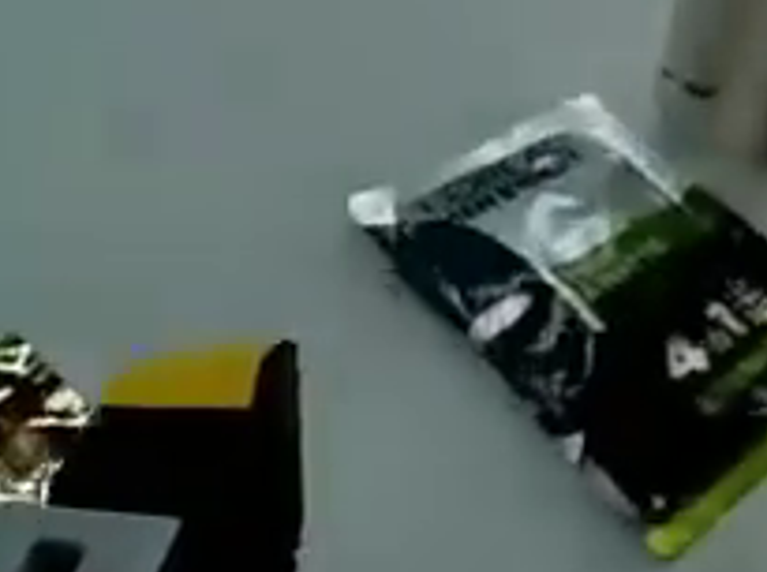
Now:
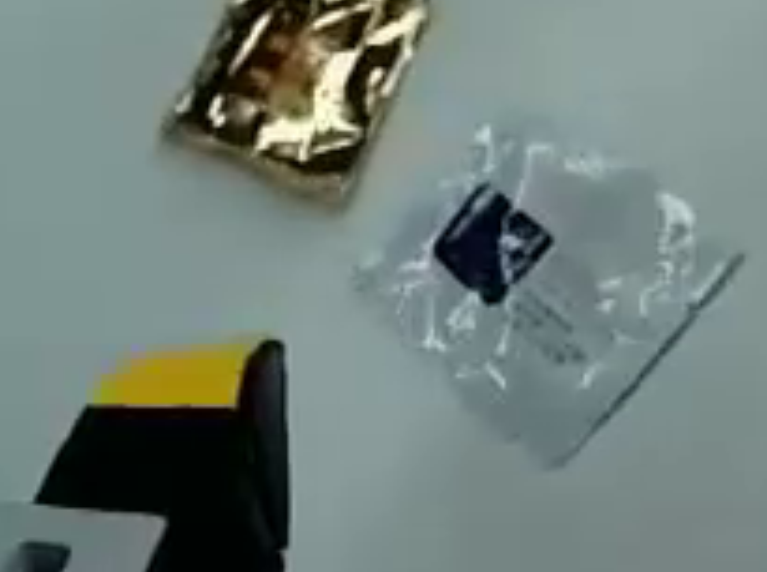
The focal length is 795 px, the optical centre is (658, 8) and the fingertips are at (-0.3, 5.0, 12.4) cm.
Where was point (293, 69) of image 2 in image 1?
[10, 453]
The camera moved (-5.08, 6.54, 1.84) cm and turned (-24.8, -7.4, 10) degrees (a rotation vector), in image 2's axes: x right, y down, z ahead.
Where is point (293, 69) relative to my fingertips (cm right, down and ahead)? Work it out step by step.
Same point in image 1: (10, 453)
Lens distortion: too large to triangulate
Depth ≈ 19.3 cm
Right of the camera ≈ -9.6 cm
Down from the camera ≈ 1.6 cm
Offset = (right, down, depth) − fingertips = (-9.6, 1.6, 19.3) − (-0.3, 5.0, 12.4) = (-9.3, -3.4, 6.9) cm
Would the fingertips close on that exact spot? no
